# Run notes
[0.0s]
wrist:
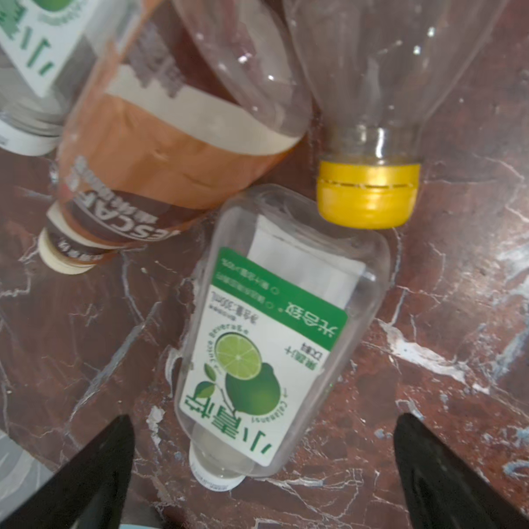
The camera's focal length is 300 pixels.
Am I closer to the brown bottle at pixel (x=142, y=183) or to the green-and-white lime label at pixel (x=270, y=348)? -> green-and-white lime label
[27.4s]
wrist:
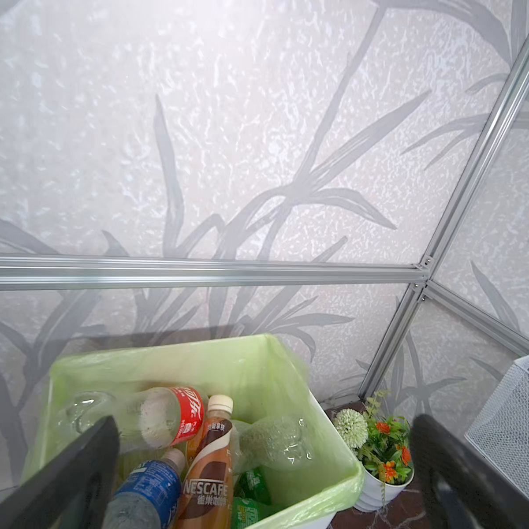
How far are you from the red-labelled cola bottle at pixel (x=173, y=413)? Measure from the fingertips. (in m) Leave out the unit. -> 0.302
